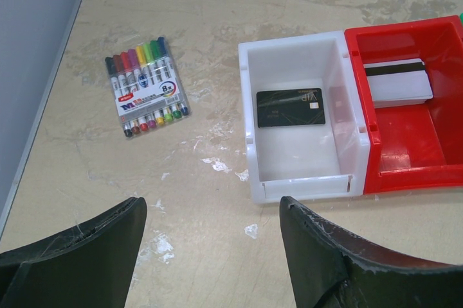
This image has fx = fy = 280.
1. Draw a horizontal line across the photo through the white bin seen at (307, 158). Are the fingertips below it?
yes
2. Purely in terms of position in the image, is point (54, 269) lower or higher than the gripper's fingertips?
lower
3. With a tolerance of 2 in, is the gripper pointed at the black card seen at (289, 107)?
no
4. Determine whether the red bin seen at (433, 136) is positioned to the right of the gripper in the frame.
yes
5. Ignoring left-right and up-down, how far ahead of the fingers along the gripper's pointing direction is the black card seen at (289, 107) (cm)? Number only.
21.5
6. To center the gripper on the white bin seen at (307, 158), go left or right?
right
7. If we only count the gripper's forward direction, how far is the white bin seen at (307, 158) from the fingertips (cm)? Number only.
15.1
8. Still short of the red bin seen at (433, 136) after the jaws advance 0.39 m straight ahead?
no
